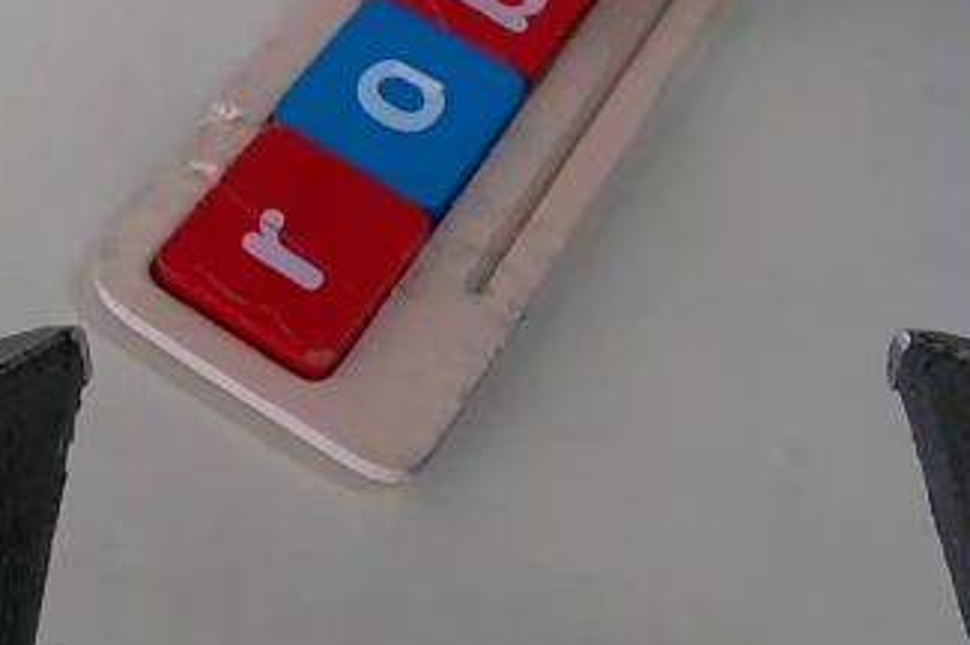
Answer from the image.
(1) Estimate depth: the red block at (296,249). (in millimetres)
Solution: 174
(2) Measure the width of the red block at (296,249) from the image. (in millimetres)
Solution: 30
